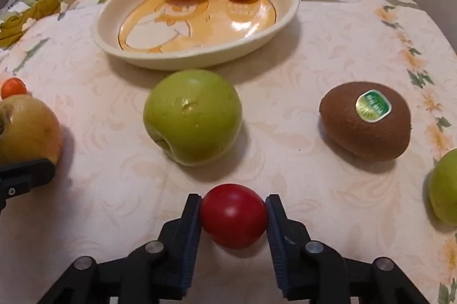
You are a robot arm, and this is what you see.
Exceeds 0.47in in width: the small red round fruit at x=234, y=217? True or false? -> True.
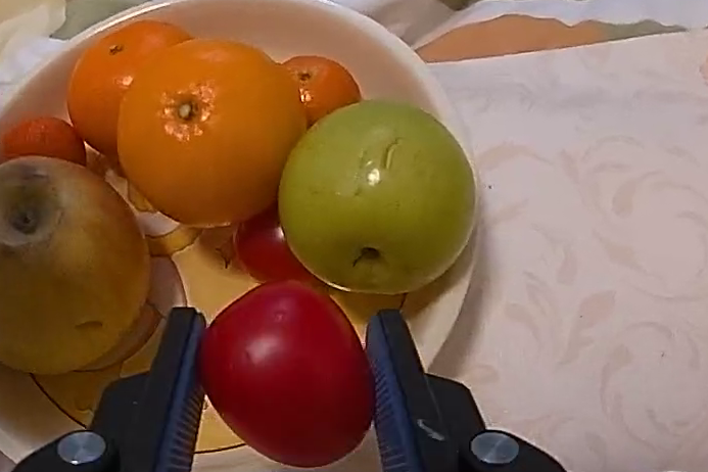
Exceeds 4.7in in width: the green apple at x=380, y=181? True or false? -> False.
